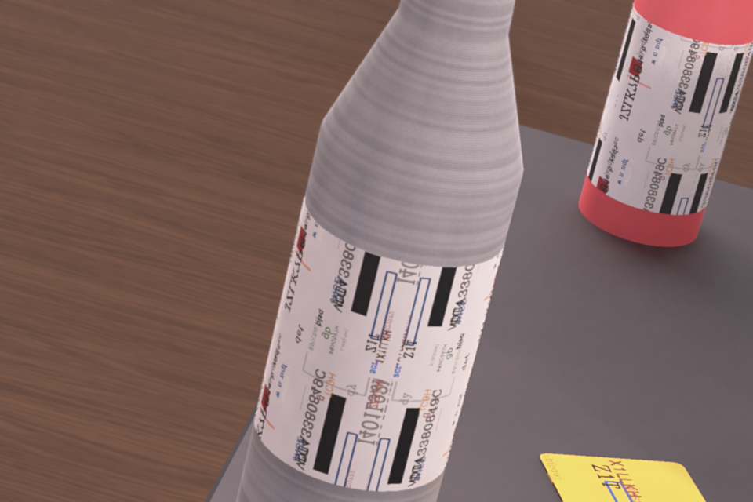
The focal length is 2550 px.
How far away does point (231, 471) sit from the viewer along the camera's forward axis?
2.704ft

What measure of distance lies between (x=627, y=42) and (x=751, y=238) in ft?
0.356

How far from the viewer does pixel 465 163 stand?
712mm

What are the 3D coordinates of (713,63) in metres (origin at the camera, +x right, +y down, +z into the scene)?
(0.136, -0.076, 1.028)

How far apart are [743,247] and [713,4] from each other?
0.388 feet

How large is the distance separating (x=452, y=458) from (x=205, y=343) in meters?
2.044

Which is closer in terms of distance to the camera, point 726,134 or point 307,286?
point 307,286

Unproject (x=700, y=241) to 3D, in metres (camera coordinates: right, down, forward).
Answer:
(0.137, -0.004, 1.078)

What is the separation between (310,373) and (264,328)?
2.223 metres

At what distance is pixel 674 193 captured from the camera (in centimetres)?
105.3

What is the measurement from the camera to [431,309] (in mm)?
728

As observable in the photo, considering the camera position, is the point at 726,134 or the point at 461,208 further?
the point at 726,134

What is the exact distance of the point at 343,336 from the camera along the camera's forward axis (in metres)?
0.732

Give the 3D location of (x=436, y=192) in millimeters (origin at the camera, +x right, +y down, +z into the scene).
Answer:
(17, -16, 711)

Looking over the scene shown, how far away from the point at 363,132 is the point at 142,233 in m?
2.419

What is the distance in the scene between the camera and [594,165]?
3.505ft

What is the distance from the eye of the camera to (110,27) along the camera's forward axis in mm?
3710

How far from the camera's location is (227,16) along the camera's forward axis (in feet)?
12.646

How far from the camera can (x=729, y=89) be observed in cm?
103.9

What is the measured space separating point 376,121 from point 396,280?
0.150ft
